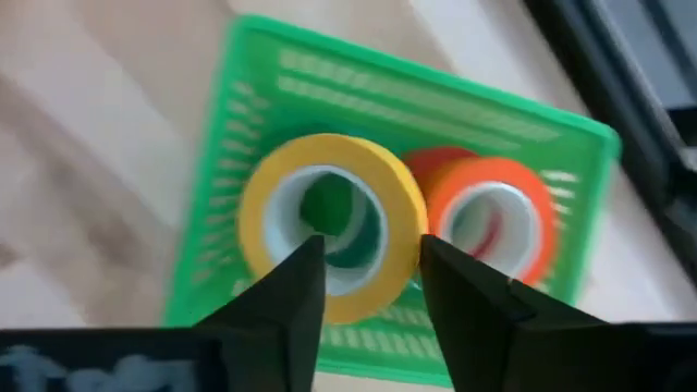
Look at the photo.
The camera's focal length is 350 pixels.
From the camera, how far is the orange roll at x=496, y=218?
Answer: Roughly 14.9 cm from the viewpoint.
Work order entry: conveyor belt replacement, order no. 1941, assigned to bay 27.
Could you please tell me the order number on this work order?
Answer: Order no. 1941
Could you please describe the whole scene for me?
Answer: A green plastic basket with slotted sides sits on a pale, blurry surface and holds rolls of tape, including a yellow one and an orange one. Black gripper fingers reach in from the bottom of the picture. A dark object is partly visible at the upper right.
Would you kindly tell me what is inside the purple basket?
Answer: The basket is actually green, and it holds rolls of tape.
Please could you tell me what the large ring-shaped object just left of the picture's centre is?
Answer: It is a yellow roll of tape.
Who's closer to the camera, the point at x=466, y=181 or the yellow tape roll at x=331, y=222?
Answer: That's the point at x=466, y=181.
